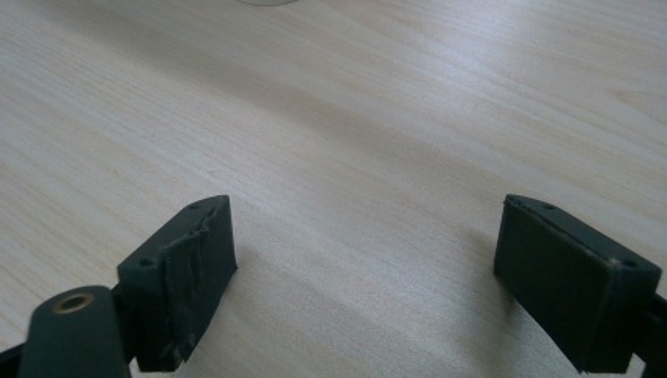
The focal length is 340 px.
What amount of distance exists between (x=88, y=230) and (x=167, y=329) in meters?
0.072

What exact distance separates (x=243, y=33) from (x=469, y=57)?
0.103 metres

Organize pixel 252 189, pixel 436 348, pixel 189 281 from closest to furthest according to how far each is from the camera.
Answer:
pixel 189 281 → pixel 436 348 → pixel 252 189

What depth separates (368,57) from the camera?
15.0 cm

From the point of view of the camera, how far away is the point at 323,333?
98 mm

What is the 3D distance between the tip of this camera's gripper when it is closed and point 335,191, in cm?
1.2

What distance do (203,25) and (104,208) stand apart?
0.318 ft

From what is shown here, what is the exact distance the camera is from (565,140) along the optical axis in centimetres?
12.9

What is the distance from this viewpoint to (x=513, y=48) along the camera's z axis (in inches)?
6.03

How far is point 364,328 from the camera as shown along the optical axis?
0.322 ft

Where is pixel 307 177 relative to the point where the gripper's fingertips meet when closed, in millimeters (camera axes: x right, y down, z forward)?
(-18, -11, 9)

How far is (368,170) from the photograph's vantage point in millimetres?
123

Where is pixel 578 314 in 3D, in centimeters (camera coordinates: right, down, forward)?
(4.7, 2.4, 6.4)

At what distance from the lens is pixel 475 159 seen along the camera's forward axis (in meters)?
0.125

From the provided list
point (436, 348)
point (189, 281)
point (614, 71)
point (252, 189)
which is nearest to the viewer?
point (189, 281)

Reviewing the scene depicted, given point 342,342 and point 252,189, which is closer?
point 342,342

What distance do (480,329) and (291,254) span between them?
0.060 meters

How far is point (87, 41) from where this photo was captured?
157 millimetres

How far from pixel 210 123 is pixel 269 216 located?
1.88 inches

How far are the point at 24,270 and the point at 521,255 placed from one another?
143mm

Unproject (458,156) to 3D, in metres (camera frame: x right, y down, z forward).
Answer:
(0.046, -0.012, 0.126)

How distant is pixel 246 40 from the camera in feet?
0.513

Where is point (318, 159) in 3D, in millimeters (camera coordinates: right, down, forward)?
(-5, -11, 125)

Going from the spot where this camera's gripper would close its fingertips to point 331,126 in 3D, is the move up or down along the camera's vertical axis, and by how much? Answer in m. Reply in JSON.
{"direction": "up", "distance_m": 0.030}

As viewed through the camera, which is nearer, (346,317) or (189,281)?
(189,281)

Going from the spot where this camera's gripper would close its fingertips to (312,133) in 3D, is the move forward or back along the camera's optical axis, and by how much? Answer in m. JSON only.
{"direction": "forward", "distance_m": 0.019}

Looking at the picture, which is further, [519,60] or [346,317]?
[519,60]
